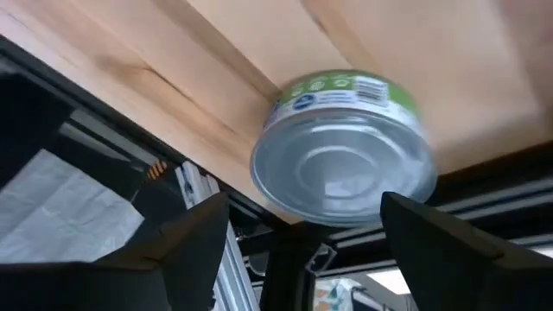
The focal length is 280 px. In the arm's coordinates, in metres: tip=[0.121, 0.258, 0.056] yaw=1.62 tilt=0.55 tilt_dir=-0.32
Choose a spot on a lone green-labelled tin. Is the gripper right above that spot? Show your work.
Lone green-labelled tin: at (346, 151)
Where the gripper would land: (319, 148)
Gap right in the image ≈ 0.012 m
Gap up in the image ≈ -0.001 m
Image right, in the arm's axes = (cos(yaw), sin(yaw)) = (cos(1.62), sin(1.62)) = (-0.049, 0.999)
Image up, in the arm's axes = (-sin(yaw), cos(yaw)) = (-0.999, -0.049)
Move = gap right · image right + gap up · image up = 0.012 · (-0.049, 0.999) + (-0.001) · (-0.999, -0.049) = (0.000, 0.012) m
Goal = tip + move = (0.121, 0.258) + (0.000, 0.012) = (0.121, 0.270) m
Distance to move = √(0.000² + 0.012²) = 0.012 m
Lined up (within 0.02 m)? 0.012 < 0.02, so yes
